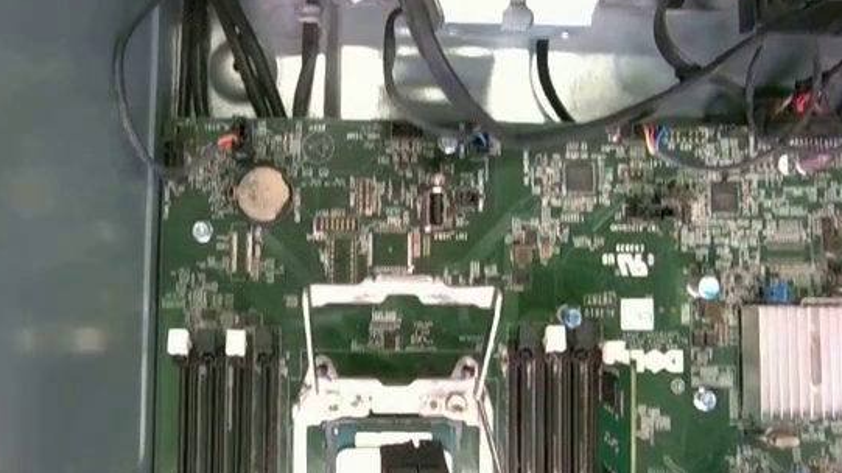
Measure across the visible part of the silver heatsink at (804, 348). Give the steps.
True span: about 4.4 cm
Endpoints: (803, 303), (807, 420)
Span in the image = sqrt((807 - 803)^2 + (420 - 303)^2) = 117 px
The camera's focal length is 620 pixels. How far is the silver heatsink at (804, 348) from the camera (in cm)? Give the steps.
Depth = focal length * true span / span in the image = 620 * 4.4 / 117 = 23.3 cm
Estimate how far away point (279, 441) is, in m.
0.233
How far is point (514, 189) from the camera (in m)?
0.241
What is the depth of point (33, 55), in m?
0.149
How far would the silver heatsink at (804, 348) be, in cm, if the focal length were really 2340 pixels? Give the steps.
Depth = focal length * true span / span in the image = 2340 * 4.4 / 117 = 88.0 cm
